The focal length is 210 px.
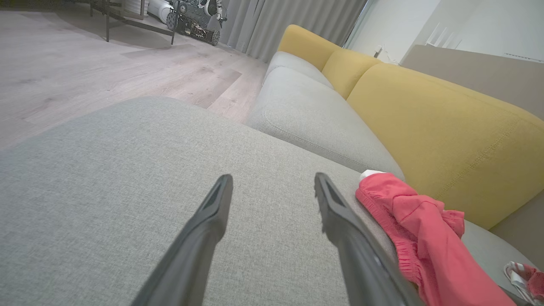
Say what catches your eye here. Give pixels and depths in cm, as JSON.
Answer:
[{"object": "yellow backrest", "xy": [424, 127], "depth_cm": 76.5}]

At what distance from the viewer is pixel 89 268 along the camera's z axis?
0.472 ft

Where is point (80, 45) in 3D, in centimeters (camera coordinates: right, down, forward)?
(-122.3, -74.5, 125.3)

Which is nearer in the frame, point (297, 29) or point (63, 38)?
point (63, 38)

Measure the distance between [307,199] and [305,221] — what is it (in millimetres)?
44

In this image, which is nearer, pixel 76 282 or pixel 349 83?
pixel 76 282

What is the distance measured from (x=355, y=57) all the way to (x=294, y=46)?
3.726 feet

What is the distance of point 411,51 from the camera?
1.587m

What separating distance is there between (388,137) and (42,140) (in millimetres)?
1077

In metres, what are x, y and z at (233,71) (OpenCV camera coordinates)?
(-0.413, -0.980, 2.222)

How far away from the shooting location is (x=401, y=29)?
1.825 meters

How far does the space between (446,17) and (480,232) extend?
1775 mm

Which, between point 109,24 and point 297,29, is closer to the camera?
point 109,24

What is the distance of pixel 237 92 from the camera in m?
1.740

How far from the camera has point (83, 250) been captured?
151 millimetres

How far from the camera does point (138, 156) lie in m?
0.247

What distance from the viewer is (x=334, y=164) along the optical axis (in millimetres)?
450

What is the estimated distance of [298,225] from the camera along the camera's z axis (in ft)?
0.816
